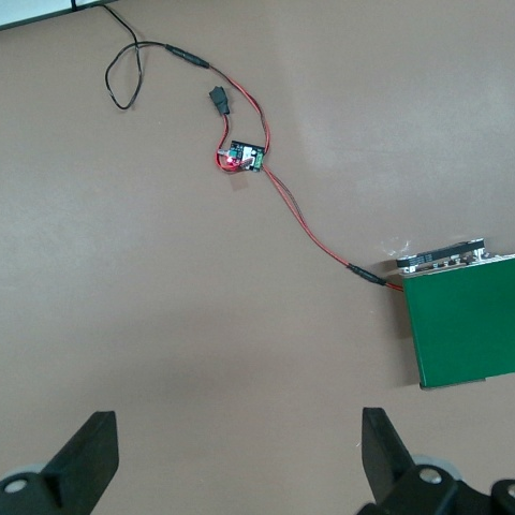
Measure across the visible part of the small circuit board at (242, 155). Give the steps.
Real span ≈ 5.0 cm
Edge pixels: (228, 152), (262, 160)
Span in the image = √((262 − 228)² + (160 − 152)²) = 35 px
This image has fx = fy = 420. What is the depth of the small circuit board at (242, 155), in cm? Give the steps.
Distance from the camera = focal length × real span ÷ span in the image = 420 × 5.0 ÷ 35 = 60.0 cm
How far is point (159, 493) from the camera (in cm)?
66.1
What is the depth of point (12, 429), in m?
0.667
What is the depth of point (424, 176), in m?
0.585
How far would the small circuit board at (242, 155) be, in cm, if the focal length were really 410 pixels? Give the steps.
Distance from the camera = focal length × real span ÷ span in the image = 410 × 5.0 ÷ 35 = 58.6 cm
